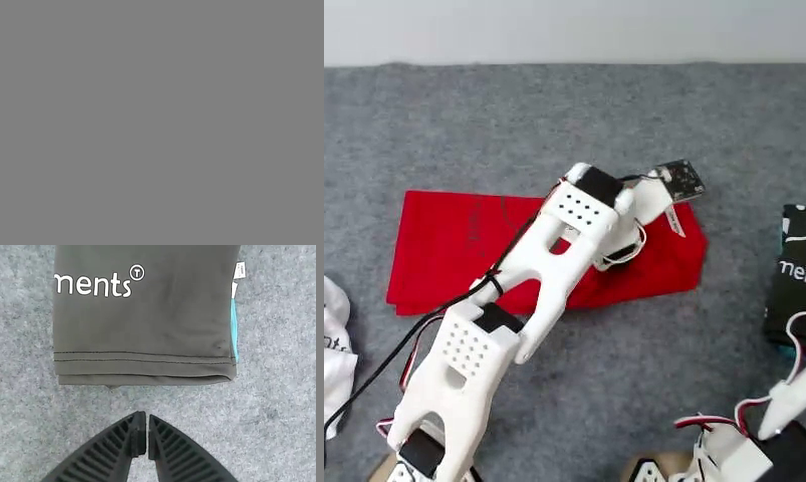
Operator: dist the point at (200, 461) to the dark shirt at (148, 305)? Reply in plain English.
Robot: Estimated: 162 mm.
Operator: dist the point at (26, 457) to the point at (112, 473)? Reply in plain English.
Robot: Estimated: 211 mm.
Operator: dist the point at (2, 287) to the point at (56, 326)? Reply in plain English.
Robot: Estimated: 68 mm.
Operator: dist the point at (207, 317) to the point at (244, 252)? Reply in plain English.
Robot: Estimated: 94 mm.
